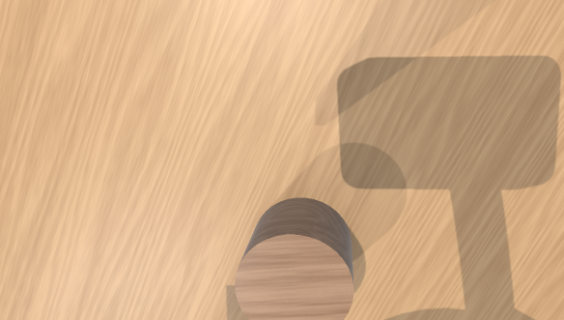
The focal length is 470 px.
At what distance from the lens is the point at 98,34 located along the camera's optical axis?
17.6cm

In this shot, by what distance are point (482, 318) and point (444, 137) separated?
0.255 ft

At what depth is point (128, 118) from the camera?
0.183 meters

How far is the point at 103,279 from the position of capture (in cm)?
20.3

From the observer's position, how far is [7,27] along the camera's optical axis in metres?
0.179

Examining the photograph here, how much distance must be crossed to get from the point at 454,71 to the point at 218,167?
0.093 m

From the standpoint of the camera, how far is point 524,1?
15.5 cm

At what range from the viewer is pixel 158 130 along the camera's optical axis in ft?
0.599

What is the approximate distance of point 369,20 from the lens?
16.3 cm

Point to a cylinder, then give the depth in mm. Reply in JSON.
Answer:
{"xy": [296, 271], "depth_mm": 152}

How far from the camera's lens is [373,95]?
6.66 inches

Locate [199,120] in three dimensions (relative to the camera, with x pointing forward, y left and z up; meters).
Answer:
(0.179, 0.031, 0.015)

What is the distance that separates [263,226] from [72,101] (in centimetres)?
8.8

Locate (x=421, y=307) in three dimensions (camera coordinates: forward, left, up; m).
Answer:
(0.189, -0.057, -0.060)
